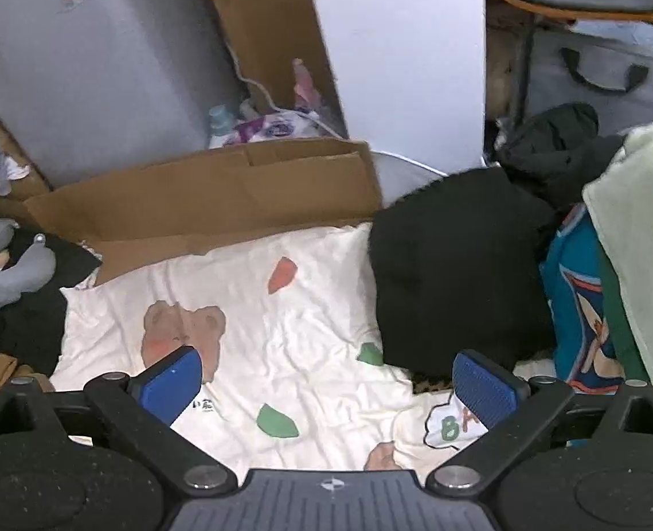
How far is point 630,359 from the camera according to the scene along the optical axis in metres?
0.332

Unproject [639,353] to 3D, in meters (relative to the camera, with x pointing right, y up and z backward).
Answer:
(0.295, -0.086, -0.317)

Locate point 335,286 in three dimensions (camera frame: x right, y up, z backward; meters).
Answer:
(0.017, -0.039, -0.788)

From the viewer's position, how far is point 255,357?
735mm

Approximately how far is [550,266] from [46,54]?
0.944 meters

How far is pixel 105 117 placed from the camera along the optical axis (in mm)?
742

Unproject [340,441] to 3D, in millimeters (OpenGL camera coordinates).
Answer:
(21, -273, -622)

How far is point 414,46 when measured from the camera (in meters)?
0.555

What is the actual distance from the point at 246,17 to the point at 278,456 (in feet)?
2.833

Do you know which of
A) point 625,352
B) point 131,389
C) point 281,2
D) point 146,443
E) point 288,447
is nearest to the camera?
point 146,443

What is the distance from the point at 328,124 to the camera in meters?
0.747

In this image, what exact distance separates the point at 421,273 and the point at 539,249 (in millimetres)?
211

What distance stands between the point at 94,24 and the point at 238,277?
1.866ft

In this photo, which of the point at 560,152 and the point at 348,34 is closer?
the point at 348,34

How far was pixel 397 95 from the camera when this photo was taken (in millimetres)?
634

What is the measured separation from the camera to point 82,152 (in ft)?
2.679

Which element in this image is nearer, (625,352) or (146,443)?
(146,443)

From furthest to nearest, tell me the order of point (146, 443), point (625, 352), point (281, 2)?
point (281, 2), point (625, 352), point (146, 443)

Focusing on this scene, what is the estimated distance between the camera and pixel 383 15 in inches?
20.35

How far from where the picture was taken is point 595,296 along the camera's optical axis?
16.69 inches

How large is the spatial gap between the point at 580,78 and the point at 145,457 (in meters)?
0.947

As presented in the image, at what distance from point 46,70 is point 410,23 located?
2.206 feet

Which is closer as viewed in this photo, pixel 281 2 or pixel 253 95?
pixel 281 2
